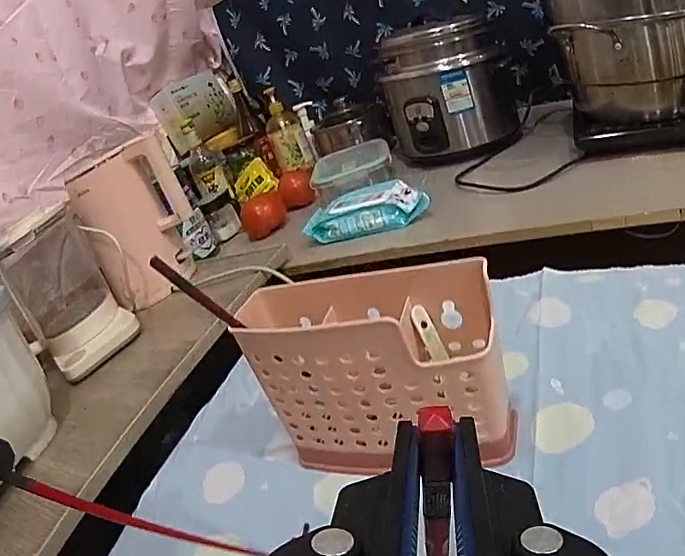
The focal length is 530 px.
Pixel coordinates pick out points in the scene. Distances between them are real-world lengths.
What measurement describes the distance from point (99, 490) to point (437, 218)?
0.573 metres

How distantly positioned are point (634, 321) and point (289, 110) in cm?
96.4

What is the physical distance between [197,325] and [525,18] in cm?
91.9

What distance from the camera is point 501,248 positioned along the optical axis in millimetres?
673

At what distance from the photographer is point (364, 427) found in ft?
1.264

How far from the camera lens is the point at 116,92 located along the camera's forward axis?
1.042 m

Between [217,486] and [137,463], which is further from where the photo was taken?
[137,463]

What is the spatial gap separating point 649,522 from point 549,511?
0.230ft

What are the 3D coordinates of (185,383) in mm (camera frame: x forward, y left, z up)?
(613, 192, -123)

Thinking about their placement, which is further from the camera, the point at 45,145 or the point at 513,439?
the point at 45,145

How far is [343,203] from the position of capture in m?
0.843

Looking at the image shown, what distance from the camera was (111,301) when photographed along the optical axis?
2.510 feet

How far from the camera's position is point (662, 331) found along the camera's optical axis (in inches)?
16.41

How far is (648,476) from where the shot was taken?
0.300 meters

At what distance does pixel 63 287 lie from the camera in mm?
697

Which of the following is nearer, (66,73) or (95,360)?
(95,360)

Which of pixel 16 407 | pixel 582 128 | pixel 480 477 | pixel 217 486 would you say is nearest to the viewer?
pixel 480 477

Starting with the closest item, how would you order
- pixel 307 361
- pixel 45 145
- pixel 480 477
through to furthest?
pixel 480 477 < pixel 307 361 < pixel 45 145

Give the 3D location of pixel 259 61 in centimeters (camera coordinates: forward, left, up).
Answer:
(132.5, 23.7, 57.3)

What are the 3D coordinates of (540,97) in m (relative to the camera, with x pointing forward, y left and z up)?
(1.130, -0.447, 0.430)

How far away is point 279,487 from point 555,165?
25.33 inches

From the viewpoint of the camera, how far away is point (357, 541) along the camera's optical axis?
7.4 centimetres

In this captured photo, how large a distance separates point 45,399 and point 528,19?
3.701 feet
